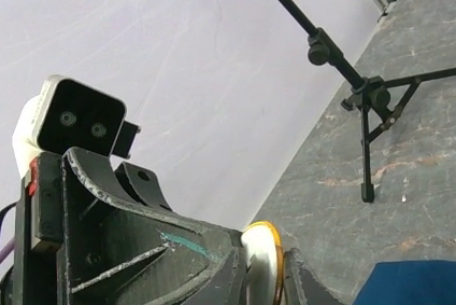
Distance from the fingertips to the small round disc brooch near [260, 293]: 0.014 m.
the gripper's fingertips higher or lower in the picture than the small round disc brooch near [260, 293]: Higher.
